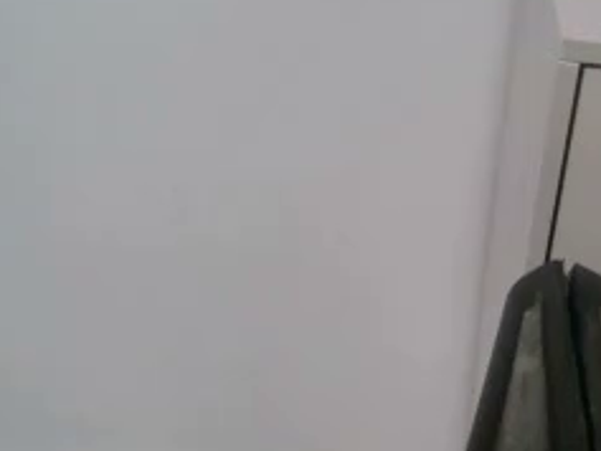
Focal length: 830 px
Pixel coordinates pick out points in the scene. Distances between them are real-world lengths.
straight-line distance pixel <323, 348> to pixel <234, 267>: 9.9 centimetres.
distance pixel <442, 269> to pixel <120, 444>: 35.1 centimetres.
pixel <120, 444> depth from viewpoint: 77.7 centimetres.
real distance pixel <92, 317> to pixel <447, 274>: 28.4 centimetres.
pixel <234, 267> distance from lens: 65.1 centimetres.
measured depth of pixel <442, 269>: 61.9 centimetres.
pixel <92, 317> range from camera: 69.9 centimetres.
sensor-to-pixel <323, 348> distance: 68.0 centimetres.
